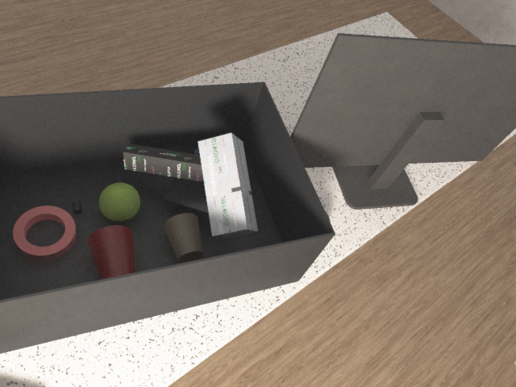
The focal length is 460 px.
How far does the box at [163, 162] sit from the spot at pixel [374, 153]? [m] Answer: It's about 0.511 meters.
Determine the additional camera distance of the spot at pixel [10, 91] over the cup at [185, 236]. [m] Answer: 1.256 meters behind.
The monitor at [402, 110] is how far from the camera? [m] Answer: It's roughly 1.001 meters from the lens.
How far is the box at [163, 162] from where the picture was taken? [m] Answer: Roughly 0.973 meters from the viewpoint.
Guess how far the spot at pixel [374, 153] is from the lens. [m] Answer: About 1.125 meters.
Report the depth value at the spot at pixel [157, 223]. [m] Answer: 1.016 meters or so.
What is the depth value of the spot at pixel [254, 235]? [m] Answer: Close to 1.061 meters.
